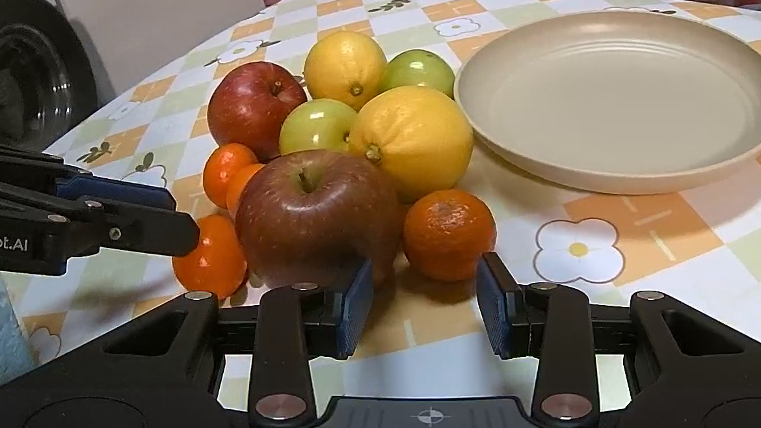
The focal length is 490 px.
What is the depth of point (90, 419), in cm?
4.5
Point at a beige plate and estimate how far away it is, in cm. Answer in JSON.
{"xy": [629, 103], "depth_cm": 27.4}
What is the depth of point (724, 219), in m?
0.19
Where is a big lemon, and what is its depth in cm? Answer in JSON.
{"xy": [412, 132], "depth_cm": 20.5}
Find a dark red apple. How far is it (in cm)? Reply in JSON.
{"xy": [250, 105], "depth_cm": 26.7}
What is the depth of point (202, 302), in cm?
8.6
